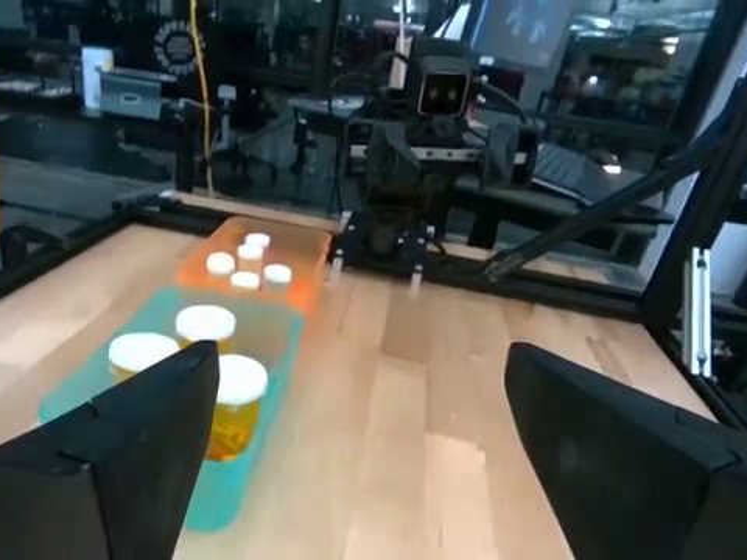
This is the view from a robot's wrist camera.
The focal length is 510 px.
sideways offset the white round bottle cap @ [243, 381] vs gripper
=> left 5.8 cm
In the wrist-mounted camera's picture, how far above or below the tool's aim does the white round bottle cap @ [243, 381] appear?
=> down 11.8 cm
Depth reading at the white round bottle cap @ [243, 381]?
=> about 33.2 cm
